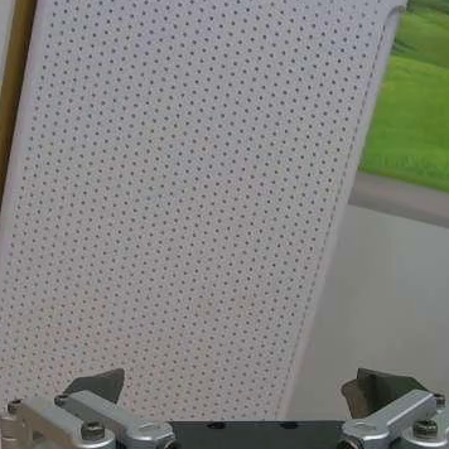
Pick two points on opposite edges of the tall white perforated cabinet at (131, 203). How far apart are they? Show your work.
True span: about 53.6 cm
Edges: (8, 182), (336, 240)
Apparent span = sqrt((336 - 8)^2 + (240 - 182)^2) = 333 px
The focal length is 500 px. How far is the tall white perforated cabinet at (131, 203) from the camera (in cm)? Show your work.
Distance from the camera = focal length * true span / apparent span = 500 * 53.6 / 333 = 80.5 cm
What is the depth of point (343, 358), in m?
1.323
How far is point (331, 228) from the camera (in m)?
0.790
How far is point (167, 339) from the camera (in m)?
0.832
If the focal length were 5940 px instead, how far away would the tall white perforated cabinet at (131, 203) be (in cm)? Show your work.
Distance from the camera = focal length * true span / apparent span = 5940 * 53.6 / 333 = 956.1 cm
